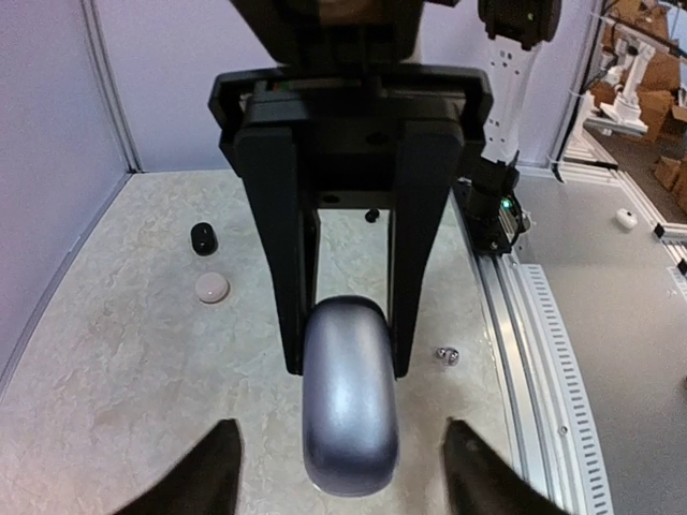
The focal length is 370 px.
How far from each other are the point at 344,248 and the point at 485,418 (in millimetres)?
328

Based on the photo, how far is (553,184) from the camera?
722mm

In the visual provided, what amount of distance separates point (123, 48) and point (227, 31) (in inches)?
9.57

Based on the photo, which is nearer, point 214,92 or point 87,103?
point 214,92

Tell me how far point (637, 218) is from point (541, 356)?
514 millimetres

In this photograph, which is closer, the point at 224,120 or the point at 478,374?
the point at 224,120

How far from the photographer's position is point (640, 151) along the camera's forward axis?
2669 millimetres

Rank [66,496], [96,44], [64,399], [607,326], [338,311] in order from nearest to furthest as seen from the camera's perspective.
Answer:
[338,311], [66,496], [64,399], [607,326], [96,44]

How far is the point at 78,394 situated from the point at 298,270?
47.3 centimetres

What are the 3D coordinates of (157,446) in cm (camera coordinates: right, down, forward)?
(-21.3, 22.5, 34.7)

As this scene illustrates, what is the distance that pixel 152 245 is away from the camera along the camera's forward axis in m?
0.584

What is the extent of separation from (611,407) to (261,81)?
533mm

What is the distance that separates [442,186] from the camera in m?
0.106

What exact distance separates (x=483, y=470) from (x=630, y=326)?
0.586 metres

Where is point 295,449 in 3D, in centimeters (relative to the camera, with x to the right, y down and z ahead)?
(-4.9, 21.4, 35.8)

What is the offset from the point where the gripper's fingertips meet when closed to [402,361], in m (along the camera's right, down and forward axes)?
(0.020, -0.017, 0.022)

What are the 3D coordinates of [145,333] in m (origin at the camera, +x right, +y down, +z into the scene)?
(-0.275, 0.113, 0.457)

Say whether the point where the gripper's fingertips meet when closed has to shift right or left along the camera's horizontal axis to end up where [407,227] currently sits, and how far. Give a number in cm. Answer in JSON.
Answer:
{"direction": "right", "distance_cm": 2.0}

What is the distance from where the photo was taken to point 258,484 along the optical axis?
328 mm

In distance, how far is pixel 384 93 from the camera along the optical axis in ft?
0.359

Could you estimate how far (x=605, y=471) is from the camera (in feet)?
1.004

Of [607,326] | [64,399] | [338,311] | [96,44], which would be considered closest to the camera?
[338,311]

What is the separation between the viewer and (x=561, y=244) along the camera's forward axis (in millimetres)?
585

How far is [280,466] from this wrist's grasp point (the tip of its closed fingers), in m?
0.313

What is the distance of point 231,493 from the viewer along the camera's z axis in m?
0.085

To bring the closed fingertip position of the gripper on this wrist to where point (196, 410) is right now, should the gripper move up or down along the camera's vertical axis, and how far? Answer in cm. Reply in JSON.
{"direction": "down", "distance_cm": 13.5}
